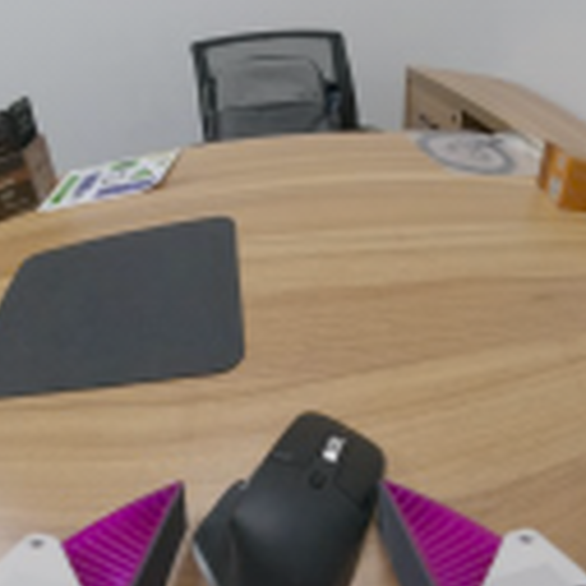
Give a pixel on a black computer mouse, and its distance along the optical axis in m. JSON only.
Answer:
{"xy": [288, 519], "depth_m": 0.153}

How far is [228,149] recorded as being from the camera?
586 mm

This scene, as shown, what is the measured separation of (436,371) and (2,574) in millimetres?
264

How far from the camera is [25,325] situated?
31.2 cm

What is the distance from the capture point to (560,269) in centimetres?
34.4

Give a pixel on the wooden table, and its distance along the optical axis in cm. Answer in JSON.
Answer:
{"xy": [412, 288], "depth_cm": 32.6}

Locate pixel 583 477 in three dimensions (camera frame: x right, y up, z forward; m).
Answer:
(0.190, -0.111, 0.187)

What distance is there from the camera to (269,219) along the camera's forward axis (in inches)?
16.40

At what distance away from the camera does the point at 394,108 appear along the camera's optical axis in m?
1.67

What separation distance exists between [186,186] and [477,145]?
1.518 ft

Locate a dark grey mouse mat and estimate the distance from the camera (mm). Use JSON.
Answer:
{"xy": [113, 302], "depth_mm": 328}

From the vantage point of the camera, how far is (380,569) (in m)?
0.17

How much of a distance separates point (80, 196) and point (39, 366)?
1.073 feet

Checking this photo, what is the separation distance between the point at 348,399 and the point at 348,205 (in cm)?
24.8

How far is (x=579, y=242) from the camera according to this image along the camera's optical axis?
0.39 metres

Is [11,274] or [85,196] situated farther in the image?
[85,196]

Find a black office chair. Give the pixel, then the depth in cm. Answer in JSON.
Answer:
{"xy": [274, 76], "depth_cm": 90.1}

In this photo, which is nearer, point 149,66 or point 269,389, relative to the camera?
point 269,389

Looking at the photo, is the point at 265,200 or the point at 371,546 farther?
the point at 265,200

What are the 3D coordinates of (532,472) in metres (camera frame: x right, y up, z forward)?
(0.149, -0.105, 0.197)

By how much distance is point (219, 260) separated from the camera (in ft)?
1.19
